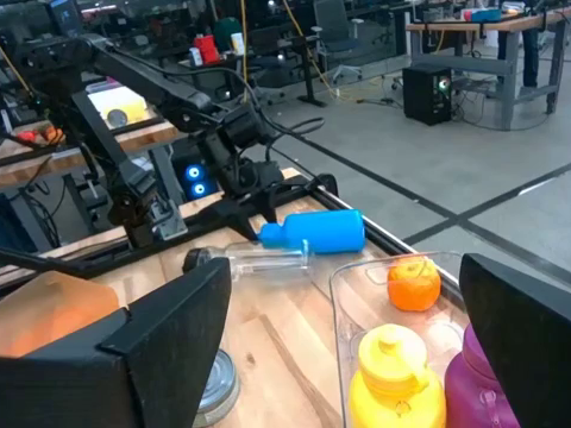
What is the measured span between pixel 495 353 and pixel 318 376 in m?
0.422

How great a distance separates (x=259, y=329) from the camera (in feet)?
1.843

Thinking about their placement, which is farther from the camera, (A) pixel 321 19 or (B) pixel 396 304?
(A) pixel 321 19

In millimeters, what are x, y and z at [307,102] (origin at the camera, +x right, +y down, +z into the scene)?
(267, -1302, 4538)

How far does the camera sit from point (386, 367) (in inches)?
9.88

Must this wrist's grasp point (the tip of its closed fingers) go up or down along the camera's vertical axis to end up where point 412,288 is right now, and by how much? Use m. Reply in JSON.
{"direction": "down", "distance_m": 0.081}

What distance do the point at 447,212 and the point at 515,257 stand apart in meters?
0.487

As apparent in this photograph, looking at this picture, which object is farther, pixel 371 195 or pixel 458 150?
pixel 458 150

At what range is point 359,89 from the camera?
4527mm

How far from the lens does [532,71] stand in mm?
2874

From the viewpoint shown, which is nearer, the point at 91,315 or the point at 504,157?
the point at 91,315

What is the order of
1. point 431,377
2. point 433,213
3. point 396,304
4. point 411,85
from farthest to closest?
point 411,85, point 433,213, point 396,304, point 431,377

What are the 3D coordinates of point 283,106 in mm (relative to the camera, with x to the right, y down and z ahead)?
(-11, -1255, 4542)

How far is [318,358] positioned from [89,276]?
1.617 feet

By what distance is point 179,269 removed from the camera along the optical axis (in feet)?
2.396

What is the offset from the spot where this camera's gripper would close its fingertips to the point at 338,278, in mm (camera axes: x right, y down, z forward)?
(67, 86, 514)

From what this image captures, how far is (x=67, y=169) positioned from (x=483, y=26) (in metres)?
2.675

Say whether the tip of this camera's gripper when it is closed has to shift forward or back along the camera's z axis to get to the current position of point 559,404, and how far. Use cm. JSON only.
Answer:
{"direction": "back", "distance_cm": 4.2}

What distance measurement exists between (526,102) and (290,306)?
3.664 metres

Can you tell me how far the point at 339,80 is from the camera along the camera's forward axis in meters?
4.692

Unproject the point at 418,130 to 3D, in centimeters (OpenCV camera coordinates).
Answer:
(115.0, -72.6, 327.0)

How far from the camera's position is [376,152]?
3.009m

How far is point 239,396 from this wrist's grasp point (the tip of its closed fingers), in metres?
0.425

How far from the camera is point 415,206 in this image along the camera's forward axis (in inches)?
88.98

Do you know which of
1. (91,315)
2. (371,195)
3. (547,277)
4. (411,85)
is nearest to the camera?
(91,315)

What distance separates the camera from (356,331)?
0.522 m

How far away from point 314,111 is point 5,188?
3236 mm
